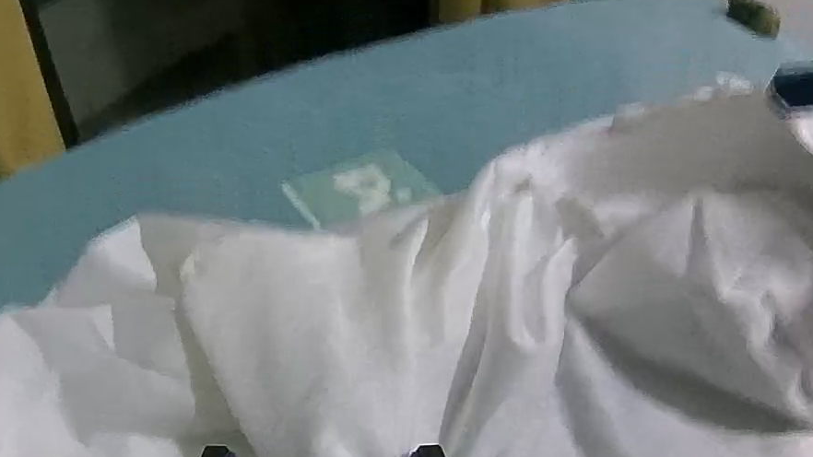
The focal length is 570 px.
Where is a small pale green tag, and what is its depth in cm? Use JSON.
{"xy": [361, 185], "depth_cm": 27.1}
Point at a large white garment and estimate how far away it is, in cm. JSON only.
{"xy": [513, 374], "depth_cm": 14.8}
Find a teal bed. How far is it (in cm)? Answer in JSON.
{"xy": [53, 227], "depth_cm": 28.3}
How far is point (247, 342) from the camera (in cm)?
15.0
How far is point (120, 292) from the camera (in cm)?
18.6
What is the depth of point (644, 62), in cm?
36.2
